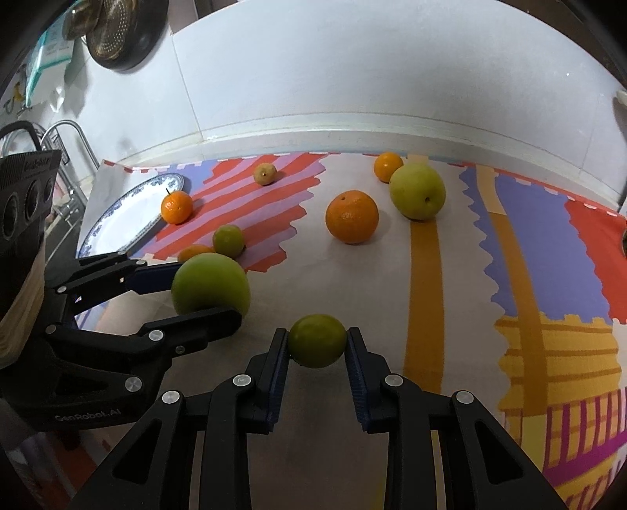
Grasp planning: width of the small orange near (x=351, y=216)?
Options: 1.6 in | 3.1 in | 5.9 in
1.6 in
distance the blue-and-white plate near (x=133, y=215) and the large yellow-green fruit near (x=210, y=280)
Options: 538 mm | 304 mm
304 mm
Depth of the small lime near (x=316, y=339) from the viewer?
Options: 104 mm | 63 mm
104 mm
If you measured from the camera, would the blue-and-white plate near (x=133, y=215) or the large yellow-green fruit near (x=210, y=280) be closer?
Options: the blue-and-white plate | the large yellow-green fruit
the large yellow-green fruit
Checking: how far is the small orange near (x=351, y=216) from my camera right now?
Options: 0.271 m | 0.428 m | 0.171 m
0.171 m
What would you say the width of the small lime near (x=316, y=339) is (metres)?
0.027 m
